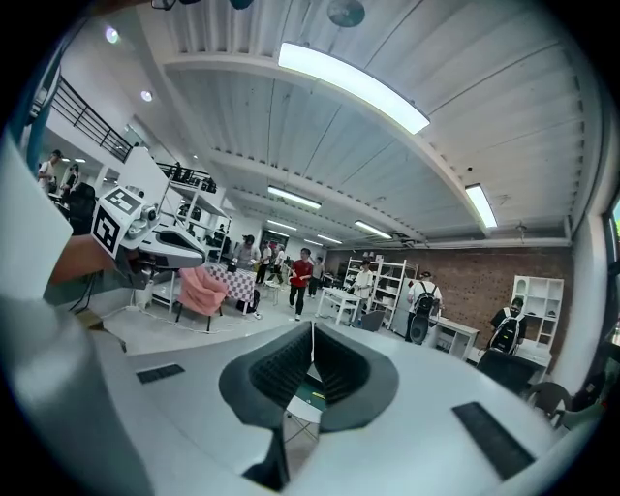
### If I'm looking through this camera, how far away is point [339, 140]? Round it. Don't use digits.
One hundred eighty-two centimetres

### How far is point [421, 251] from me, looking through this camera? Round it. Don't use digits.
Four hundred sixteen centimetres

### Between point [252, 200] and point [238, 141], which is nearer the lens?
Point [238, 141]

### farther from camera: point [262, 312] than point [325, 162]?
Yes

### Find the depth of point [409, 156]. Round it. Don't use digits.
One hundred sixty-five centimetres

